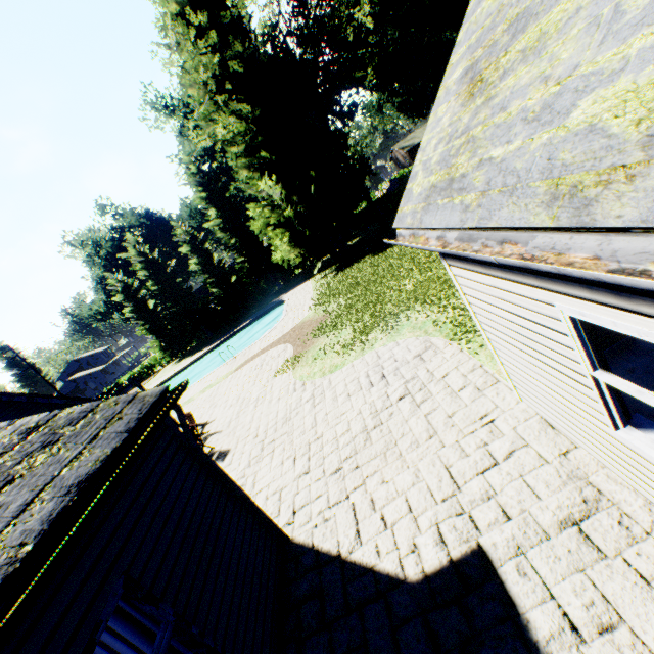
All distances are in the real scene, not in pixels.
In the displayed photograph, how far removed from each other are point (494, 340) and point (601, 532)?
2.44 meters

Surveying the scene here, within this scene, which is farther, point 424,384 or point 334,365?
point 334,365

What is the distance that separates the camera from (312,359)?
42.0ft

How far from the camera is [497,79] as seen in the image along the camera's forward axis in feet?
9.86

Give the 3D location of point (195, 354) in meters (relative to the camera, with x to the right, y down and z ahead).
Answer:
(-13.98, 2.88, 34.81)

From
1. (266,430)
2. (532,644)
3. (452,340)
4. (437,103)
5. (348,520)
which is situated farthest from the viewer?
(266,430)

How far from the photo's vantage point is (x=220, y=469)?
209 inches

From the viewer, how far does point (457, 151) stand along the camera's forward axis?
3.45 metres

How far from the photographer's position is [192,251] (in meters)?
36.6

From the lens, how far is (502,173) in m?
2.50

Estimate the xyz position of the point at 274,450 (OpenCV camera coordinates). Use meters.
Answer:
(-1.41, 3.30, 8.77)

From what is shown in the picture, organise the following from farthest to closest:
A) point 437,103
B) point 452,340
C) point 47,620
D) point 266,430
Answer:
point 266,430 > point 452,340 > point 437,103 > point 47,620

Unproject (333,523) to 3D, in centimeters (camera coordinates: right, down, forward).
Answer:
(11, 336, 558)

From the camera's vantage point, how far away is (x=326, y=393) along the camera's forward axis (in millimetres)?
9664

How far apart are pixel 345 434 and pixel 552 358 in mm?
4933

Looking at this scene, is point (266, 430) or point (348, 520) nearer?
point (348, 520)

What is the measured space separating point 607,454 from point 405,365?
491cm

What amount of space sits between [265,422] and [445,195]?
8.98 metres

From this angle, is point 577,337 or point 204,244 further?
point 204,244

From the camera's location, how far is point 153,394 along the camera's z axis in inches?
192

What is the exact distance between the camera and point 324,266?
32.2m

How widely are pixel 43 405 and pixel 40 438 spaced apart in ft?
45.3

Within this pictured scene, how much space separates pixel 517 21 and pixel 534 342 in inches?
120
